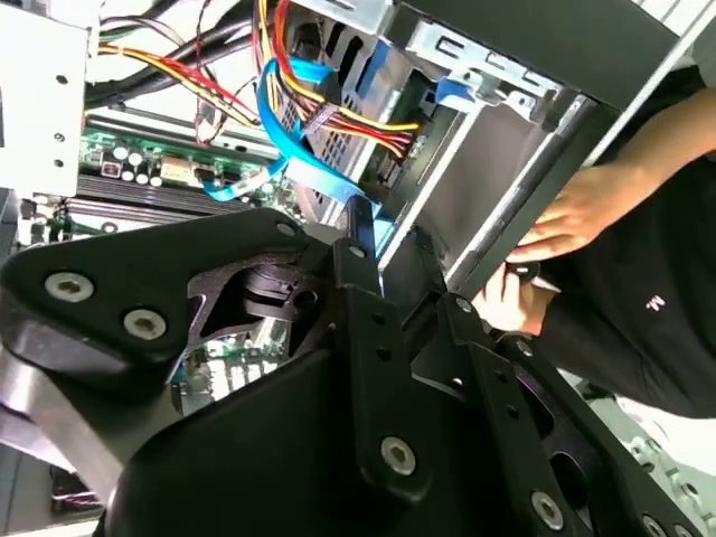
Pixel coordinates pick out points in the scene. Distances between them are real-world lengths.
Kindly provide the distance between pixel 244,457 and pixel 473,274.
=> approx. 22.1 cm
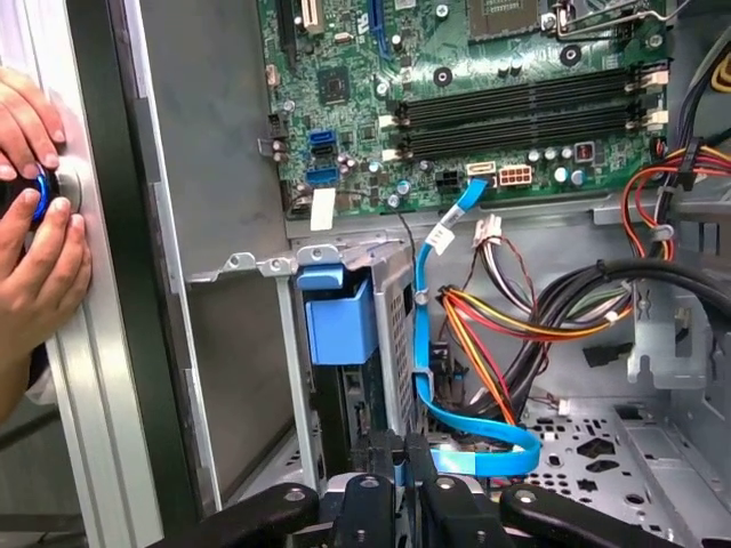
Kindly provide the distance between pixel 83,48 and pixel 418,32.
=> approx. 19.4 cm
